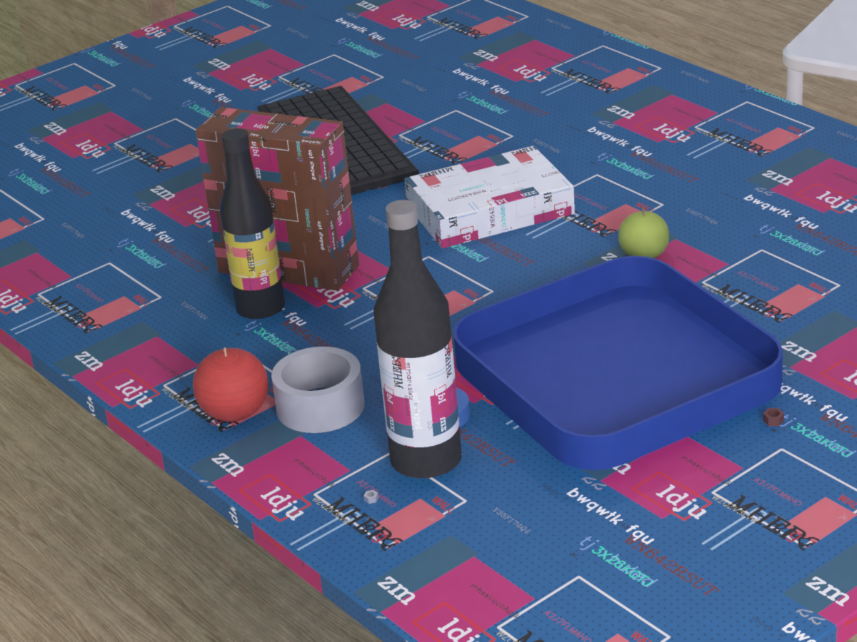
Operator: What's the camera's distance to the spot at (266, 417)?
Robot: Approx. 2.10 metres.
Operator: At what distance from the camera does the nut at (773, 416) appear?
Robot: Approx. 2.01 metres.
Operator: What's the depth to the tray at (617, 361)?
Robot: Approx. 2.14 metres.
